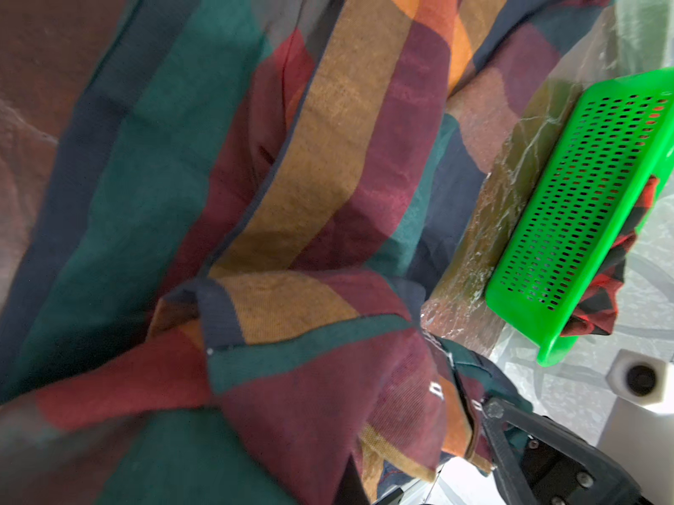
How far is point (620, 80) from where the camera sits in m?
0.36

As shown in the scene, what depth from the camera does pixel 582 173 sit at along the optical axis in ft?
1.19

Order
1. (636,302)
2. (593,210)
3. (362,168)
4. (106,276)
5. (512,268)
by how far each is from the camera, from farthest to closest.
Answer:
1. (636,302)
2. (512,268)
3. (593,210)
4. (362,168)
5. (106,276)

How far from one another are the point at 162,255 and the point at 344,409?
9.3 centimetres

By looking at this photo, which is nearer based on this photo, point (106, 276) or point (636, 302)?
point (106, 276)

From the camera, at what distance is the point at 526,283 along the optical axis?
0.38m

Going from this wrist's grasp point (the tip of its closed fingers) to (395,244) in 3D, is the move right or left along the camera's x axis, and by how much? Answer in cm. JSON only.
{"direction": "right", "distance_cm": 4.0}

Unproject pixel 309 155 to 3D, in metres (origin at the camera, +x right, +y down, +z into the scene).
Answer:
(-0.013, -0.041, 0.128)

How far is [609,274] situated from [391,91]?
0.52m

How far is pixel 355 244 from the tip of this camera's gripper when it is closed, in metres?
0.08

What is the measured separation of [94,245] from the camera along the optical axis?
0.333 feet

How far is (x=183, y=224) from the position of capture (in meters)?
0.12

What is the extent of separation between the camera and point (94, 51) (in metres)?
0.09

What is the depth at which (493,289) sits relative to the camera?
418 mm

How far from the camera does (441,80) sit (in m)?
0.16

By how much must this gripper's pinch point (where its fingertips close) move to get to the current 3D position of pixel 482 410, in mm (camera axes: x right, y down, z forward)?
(102, 46, 100)

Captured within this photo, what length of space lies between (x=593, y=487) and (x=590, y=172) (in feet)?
1.03

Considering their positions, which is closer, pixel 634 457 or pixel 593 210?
pixel 634 457

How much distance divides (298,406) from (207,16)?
0.13 m

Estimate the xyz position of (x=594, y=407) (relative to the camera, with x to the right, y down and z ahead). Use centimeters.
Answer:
(45.0, 25.6, 53.5)

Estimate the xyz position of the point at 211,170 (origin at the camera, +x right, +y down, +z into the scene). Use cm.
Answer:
(-5.4, -3.3, 11.8)

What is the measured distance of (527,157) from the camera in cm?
36.1

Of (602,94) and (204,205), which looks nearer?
(204,205)

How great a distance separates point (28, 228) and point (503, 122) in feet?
1.07

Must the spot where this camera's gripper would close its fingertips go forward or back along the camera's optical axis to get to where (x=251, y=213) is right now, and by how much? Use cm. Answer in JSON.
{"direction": "forward", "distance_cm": 3.0}

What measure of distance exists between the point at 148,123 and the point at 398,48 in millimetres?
120

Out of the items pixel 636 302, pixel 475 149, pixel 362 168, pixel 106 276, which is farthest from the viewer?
pixel 636 302
